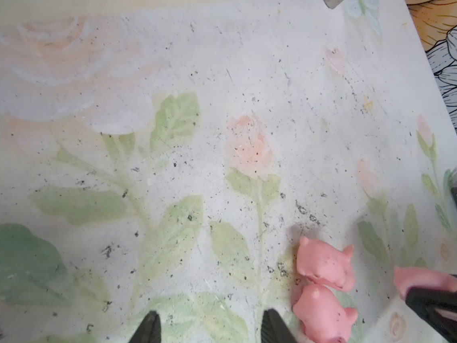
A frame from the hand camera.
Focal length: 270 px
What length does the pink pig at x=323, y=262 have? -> In the real world, the longest dimension of the pink pig at x=323, y=262 is about 0.040 meters.
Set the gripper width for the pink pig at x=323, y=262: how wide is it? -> Measured across, the pink pig at x=323, y=262 comes to 0.027 meters.
